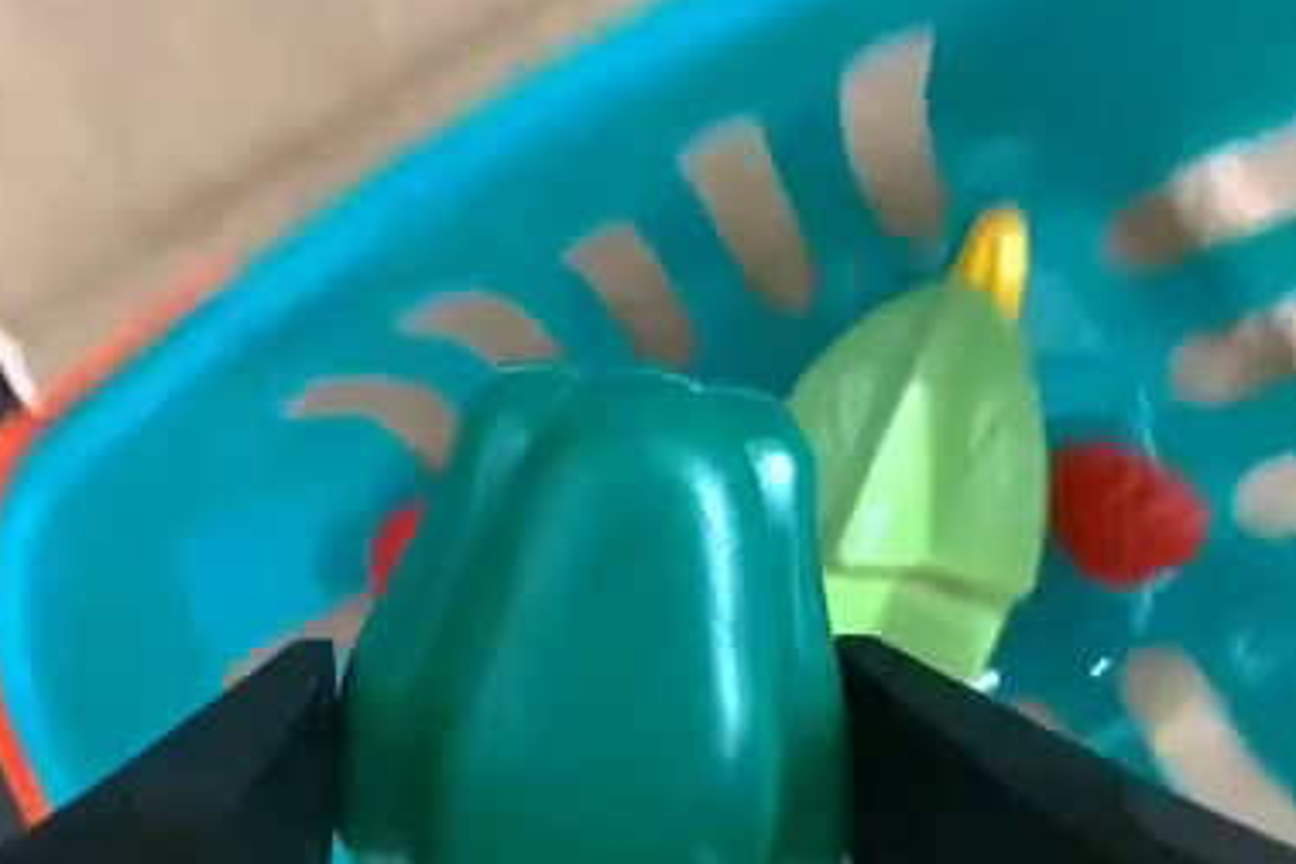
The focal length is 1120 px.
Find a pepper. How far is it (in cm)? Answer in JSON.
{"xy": [594, 773], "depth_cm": 8.7}
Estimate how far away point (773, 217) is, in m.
0.207
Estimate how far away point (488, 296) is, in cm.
19.5
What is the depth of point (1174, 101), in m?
0.167
